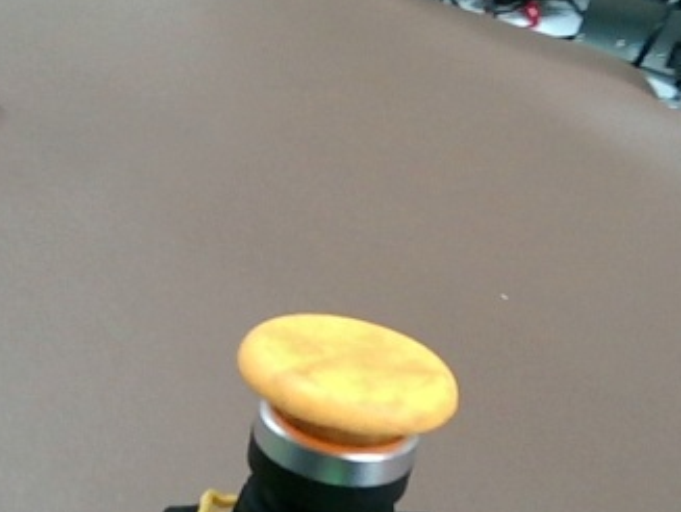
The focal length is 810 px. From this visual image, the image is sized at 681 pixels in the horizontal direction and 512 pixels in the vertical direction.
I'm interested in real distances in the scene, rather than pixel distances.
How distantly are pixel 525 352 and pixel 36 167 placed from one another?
0.859 ft

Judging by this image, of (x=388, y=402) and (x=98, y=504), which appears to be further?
(x=98, y=504)

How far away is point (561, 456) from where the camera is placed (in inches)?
12.77

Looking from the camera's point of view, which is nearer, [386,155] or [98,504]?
[98,504]

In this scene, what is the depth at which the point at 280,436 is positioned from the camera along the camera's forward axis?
5.08 inches

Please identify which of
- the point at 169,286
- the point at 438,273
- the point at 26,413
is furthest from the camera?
the point at 438,273

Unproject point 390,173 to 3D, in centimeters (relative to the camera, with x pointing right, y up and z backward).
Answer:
(2.9, 4.7, -46.7)

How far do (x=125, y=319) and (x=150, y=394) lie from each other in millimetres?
43

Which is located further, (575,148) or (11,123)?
(575,148)

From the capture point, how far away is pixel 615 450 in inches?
13.02

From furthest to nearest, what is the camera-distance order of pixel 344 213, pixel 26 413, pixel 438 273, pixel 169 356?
pixel 344 213 → pixel 438 273 → pixel 169 356 → pixel 26 413

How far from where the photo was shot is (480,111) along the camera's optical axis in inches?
21.41

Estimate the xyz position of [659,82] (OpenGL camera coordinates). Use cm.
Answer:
(24.8, 13.5, -62.8)

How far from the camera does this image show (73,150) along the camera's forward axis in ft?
1.419

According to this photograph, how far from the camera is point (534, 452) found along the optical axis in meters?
0.323

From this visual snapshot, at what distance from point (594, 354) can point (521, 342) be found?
3.5 cm

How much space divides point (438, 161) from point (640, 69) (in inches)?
9.69

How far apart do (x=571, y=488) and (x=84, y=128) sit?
1.038 feet

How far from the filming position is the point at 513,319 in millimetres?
386

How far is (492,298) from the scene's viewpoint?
0.394 meters

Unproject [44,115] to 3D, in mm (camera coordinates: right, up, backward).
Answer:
(-165, 78, -455)

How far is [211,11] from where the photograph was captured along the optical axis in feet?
1.958

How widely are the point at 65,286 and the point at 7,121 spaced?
0.140 meters
